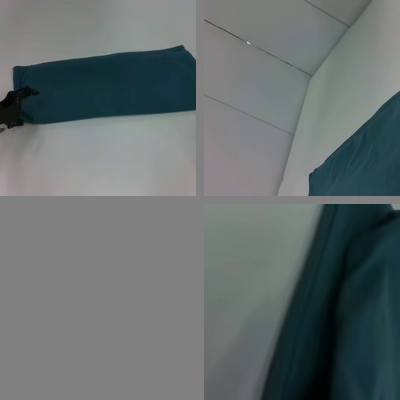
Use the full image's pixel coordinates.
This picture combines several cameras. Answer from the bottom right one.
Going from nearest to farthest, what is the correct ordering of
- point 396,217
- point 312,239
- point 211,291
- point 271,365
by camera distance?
point 211,291 < point 271,365 < point 312,239 < point 396,217

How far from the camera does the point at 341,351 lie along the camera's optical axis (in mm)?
216

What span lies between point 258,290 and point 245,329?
0.02 metres

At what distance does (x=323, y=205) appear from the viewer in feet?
0.75

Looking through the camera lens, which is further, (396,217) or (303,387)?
(396,217)

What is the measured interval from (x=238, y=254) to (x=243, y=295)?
1.5 cm

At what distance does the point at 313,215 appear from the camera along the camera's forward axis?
0.22 m

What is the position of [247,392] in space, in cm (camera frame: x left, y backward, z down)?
(1.9, -17.2, 3.1)

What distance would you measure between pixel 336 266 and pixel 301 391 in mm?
65

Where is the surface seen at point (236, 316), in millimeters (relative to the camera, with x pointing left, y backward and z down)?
(22, -167, 5)

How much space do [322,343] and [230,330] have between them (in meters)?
0.06

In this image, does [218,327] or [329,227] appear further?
[329,227]

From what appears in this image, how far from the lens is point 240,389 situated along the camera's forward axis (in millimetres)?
169

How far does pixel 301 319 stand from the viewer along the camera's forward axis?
20.1 centimetres

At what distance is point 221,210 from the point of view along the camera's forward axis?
0.523ft

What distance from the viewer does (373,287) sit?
9.47 inches

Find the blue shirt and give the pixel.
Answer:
[376,339]

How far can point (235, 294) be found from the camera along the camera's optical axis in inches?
6.55
